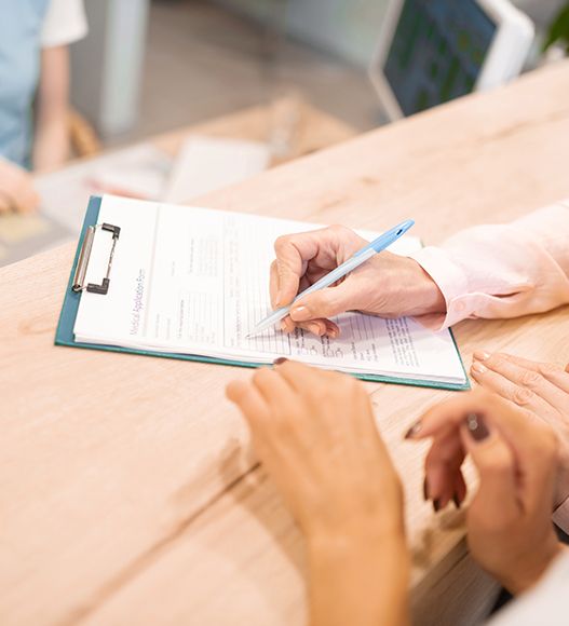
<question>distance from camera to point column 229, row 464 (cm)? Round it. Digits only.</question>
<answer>68</answer>
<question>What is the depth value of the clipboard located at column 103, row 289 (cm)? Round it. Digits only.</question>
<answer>76</answer>
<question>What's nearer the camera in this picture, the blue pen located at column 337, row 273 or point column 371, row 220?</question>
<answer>blue pen located at column 337, row 273</answer>
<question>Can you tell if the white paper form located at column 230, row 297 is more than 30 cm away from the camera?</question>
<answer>yes</answer>
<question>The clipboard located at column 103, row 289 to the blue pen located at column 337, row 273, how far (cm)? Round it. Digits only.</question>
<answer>17</answer>
